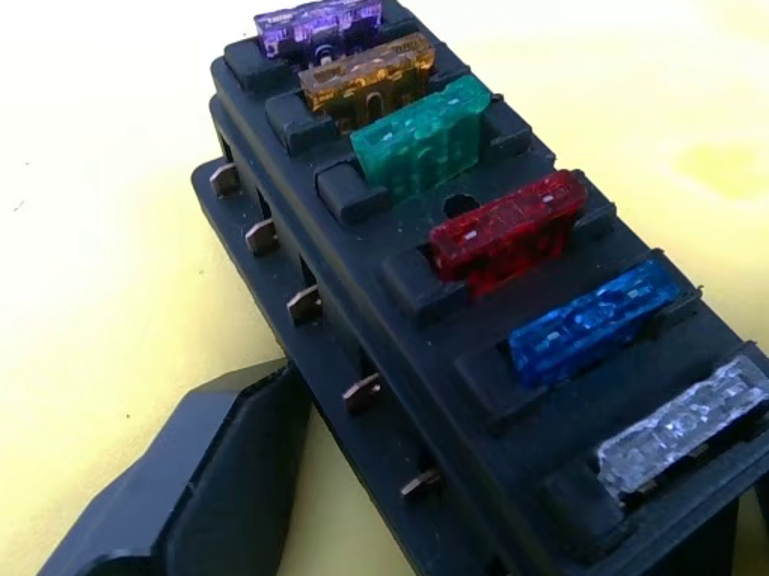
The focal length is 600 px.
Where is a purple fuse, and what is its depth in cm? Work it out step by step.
Position in the image: (315, 33)
Endpoints: (261, 46), (381, 17)
Size in the image = √((381 - 261)² + (46 - 17)²) = 123 px
Real size ≈ 2.1 cm
Distance from the camera = focal length × real size / size in the image = 600 × 2.1 / 123 = 10.2 cm
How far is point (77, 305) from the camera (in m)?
0.11
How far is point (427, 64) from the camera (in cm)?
9.2
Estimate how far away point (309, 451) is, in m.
0.09
